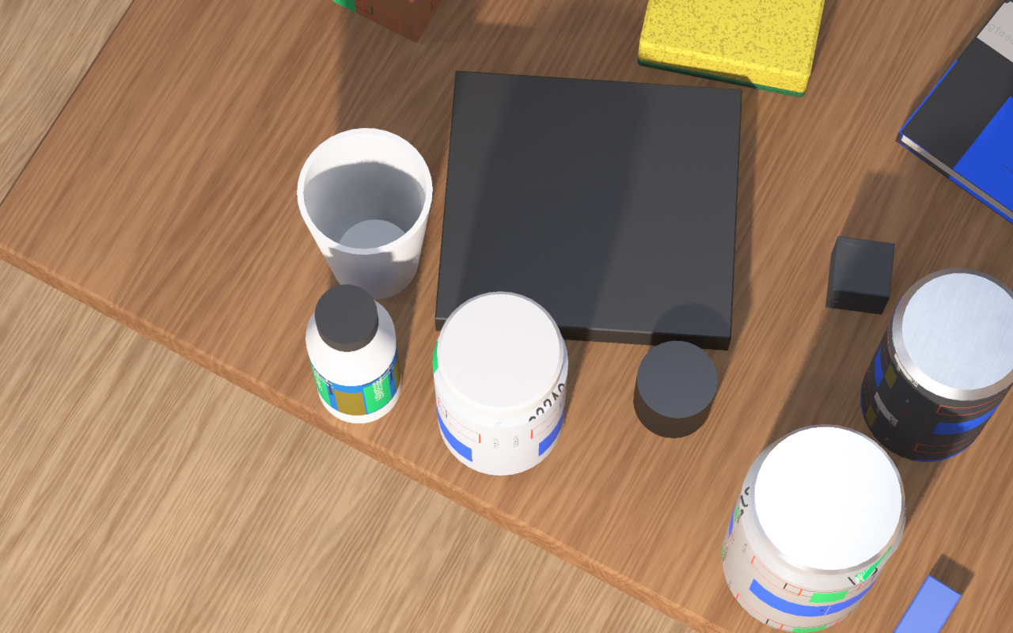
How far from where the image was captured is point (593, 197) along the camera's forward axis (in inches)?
51.63

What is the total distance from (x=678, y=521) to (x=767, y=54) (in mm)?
255

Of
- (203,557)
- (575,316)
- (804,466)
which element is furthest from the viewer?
(203,557)

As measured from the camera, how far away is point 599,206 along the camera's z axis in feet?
4.297

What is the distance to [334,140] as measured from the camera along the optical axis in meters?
1.238

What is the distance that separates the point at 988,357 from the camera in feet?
3.868

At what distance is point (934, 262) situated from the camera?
4.340ft

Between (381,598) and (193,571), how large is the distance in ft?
0.485

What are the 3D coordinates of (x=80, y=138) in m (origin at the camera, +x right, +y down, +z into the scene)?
(-0.229, -0.096, 1.345)

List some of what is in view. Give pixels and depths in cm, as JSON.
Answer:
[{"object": "jar", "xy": [813, 528], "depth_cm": 114.5}, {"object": "cup", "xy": [367, 208], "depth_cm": 131.4}]

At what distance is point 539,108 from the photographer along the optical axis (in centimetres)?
132.7

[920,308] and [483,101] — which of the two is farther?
[483,101]

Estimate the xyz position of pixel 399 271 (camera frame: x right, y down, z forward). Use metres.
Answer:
(-0.055, -0.023, 1.273)

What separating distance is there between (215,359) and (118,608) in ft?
2.207

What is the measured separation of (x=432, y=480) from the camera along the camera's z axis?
129.3cm

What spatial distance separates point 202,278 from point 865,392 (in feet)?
1.153

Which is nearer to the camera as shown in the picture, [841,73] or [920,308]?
[920,308]

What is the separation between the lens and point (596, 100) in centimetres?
132.8
